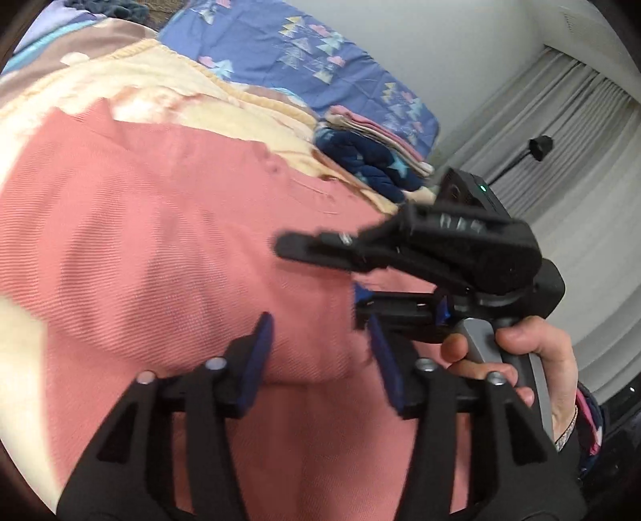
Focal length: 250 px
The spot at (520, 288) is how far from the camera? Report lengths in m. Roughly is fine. 0.10
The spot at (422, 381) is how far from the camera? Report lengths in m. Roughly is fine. 0.07
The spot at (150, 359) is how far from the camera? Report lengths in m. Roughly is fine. 0.08
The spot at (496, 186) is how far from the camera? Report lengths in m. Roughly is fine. 1.17
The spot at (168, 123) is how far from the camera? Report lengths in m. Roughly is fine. 0.18
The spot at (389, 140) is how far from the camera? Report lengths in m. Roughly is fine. 0.42
